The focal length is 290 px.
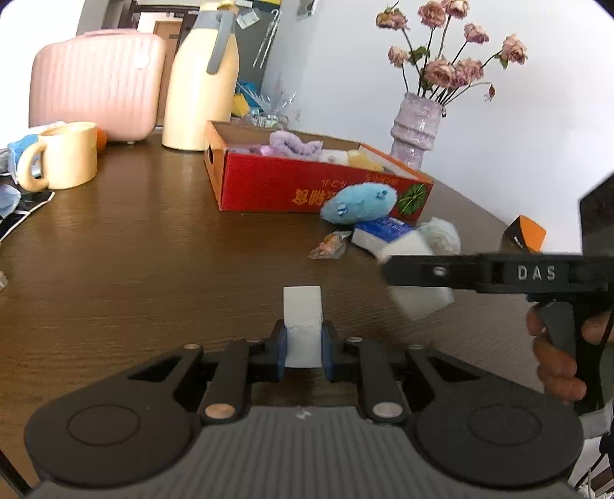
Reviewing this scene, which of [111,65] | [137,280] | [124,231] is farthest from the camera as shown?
[111,65]

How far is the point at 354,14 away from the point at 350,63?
0.354m

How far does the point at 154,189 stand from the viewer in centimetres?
32.3

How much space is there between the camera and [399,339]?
0.206 meters

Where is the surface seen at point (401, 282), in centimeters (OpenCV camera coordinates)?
(5.0, 1.3, 14.3)

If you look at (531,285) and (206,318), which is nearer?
(531,285)

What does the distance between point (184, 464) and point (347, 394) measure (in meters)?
0.134

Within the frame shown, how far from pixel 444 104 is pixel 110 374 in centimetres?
89.9

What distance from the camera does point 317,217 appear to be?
0.359 meters

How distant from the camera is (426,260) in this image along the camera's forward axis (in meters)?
0.137

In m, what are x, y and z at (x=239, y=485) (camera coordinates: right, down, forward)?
(-0.011, 0.039, 0.037)

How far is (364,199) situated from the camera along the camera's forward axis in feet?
0.983

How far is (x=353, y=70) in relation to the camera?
131.6cm

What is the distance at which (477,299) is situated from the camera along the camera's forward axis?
0.934ft

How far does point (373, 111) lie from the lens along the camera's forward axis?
1.222m

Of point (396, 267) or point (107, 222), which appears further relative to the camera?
point (107, 222)

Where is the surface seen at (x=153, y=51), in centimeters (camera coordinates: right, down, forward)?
(-28.4, -38.5, 37.8)

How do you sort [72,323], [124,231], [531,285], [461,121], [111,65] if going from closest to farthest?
[531,285] < [72,323] < [124,231] < [111,65] < [461,121]

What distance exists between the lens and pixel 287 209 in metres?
0.344

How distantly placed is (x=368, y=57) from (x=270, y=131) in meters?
1.140

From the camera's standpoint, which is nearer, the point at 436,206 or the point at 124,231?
the point at 124,231

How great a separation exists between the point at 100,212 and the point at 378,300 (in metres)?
0.300

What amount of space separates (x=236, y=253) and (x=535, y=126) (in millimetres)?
844
